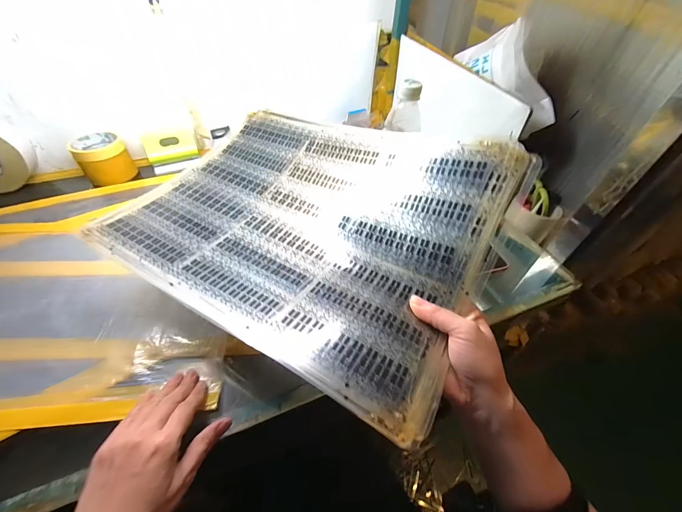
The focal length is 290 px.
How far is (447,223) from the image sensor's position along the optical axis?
30.4cm

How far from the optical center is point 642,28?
1.325 ft

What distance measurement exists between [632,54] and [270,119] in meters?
0.54

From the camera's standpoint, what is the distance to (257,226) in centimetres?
36.7

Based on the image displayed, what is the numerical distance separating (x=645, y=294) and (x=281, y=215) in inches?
43.33

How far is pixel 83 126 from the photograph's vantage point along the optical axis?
630 millimetres

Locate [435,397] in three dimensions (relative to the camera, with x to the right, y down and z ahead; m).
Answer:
(0.074, 0.110, 0.225)

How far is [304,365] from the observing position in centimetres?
23.0

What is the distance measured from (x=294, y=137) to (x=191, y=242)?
22.1cm

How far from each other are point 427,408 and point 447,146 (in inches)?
10.45

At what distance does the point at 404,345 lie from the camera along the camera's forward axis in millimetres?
254

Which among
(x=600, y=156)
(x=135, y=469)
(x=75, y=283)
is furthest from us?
(x=600, y=156)

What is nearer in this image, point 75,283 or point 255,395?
point 255,395

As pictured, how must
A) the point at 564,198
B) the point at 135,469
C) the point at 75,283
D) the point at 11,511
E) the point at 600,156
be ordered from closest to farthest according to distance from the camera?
1. the point at 135,469
2. the point at 11,511
3. the point at 75,283
4. the point at 600,156
5. the point at 564,198

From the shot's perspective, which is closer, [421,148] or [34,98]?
[421,148]

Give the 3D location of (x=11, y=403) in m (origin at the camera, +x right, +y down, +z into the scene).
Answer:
(-0.369, 0.165, 0.325)

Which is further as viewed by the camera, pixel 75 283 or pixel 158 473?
pixel 75 283

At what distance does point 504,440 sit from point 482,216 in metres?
0.20

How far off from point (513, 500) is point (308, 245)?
0.31 meters

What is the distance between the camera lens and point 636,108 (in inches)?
16.33

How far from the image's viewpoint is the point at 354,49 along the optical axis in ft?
2.69

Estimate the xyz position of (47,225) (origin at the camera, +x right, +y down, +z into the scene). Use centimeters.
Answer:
(-51.5, -5.4, 51.0)

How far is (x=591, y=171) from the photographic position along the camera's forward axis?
0.49 m
